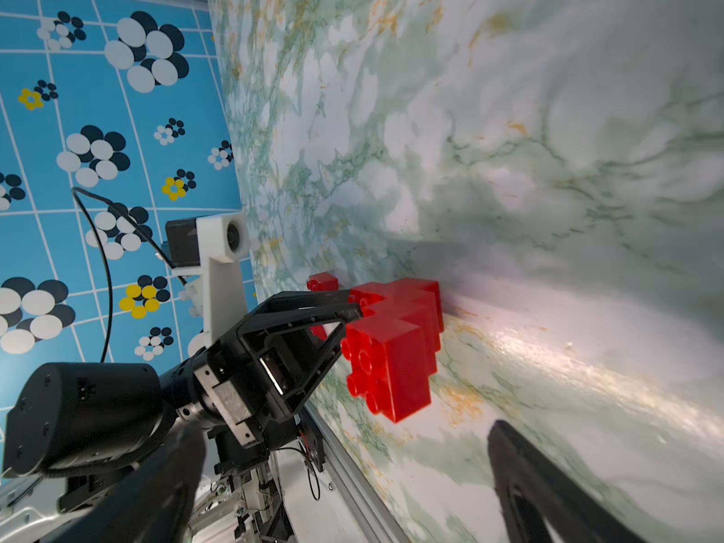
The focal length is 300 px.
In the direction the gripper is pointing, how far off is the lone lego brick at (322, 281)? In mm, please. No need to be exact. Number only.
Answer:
197
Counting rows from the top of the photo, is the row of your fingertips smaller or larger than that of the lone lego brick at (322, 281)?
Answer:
larger
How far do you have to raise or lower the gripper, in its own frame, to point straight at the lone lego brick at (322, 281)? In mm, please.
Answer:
down: 57
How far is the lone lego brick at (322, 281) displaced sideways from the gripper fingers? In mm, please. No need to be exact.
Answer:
left: 17
